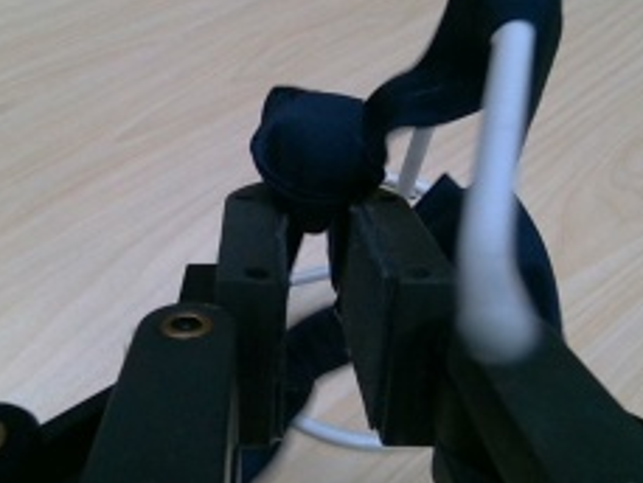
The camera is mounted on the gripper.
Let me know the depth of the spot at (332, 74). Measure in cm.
35.3 centimetres.
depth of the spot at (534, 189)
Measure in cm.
32.4 centimetres.
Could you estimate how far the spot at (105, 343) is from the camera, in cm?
25.3 centimetres.
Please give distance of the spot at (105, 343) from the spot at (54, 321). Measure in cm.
2.5 centimetres.
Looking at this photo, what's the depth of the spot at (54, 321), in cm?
25.6 centimetres.
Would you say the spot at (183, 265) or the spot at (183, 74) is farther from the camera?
The spot at (183, 74).
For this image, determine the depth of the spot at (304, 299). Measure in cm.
27.4 centimetres.
